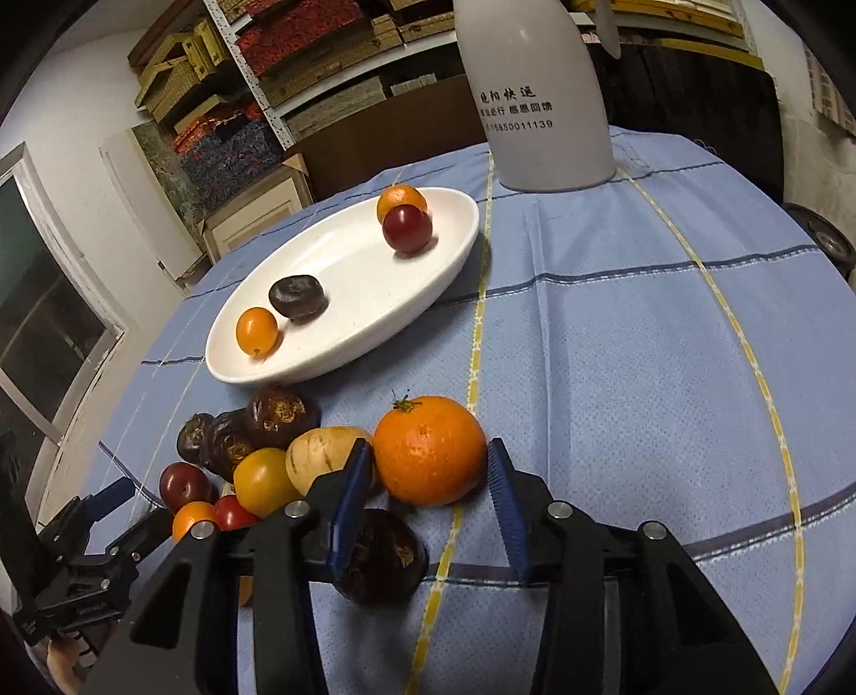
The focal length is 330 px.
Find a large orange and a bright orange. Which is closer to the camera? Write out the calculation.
Large orange: pixel (429, 442), depth ≈ 11.0 cm
Bright orange: pixel (399, 194), depth ≈ 26.3 cm
Comparison: 11.0 < 26.3
Answer: large orange
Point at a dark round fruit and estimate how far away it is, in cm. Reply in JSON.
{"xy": [408, 228], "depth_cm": 23.6}
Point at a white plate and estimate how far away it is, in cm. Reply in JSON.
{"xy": [375, 290], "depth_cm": 24.6}
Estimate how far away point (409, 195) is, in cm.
26.3
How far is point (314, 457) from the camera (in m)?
0.12
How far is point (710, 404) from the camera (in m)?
0.11
